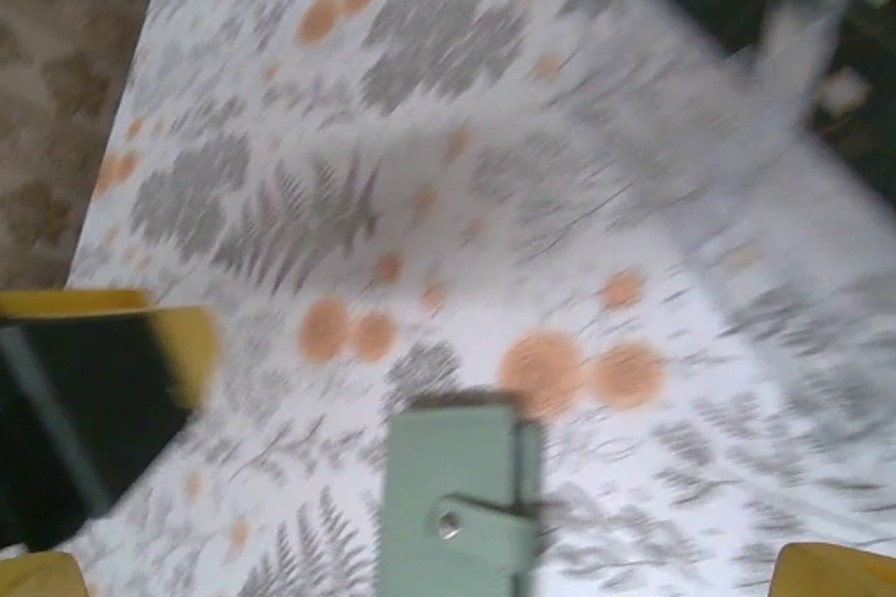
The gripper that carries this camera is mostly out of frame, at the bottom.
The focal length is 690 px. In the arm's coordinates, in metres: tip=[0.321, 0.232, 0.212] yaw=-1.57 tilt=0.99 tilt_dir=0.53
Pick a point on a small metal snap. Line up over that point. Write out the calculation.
Small metal snap: pixel (448, 525)
Spot straight below the gripper: (769, 576)
Offset right in the picture ≈ -0.123 m
Offset up in the picture ≈ 0.024 m
Picture right, in the arm's axes = (cos(yaw), sin(yaw)) = (cos(-1.57), sin(-1.57)) = (0.001, -1.000)
Picture up, in the arm's axes = (-sin(yaw), cos(yaw)) = (1.000, 0.001)
Move = offset right × picture right + offset up × picture up = -0.123 × (0.001, -1.000) + 0.024 × (1.000, 0.001) = (0.024, 0.123) m
Target = tip + move = (0.321, 0.232) + (0.024, 0.123) = (0.345, 0.355) m
Length of the move = √(0.024² + 0.123²) = 0.125 m
Lined up to begin with (within 0.02 m)? 0.125 ≥ 0.02, so no
